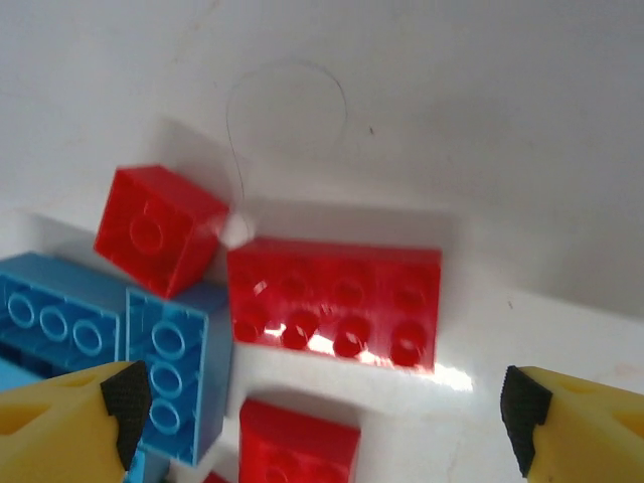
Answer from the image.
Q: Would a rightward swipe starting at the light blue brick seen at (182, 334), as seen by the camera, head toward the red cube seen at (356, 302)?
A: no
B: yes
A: B
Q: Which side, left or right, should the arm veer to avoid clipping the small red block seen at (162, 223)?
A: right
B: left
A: A
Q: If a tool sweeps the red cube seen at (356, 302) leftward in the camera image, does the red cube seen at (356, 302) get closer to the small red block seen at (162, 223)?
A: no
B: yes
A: B
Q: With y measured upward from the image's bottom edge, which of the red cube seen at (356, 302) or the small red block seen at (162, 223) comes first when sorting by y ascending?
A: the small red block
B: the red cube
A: B
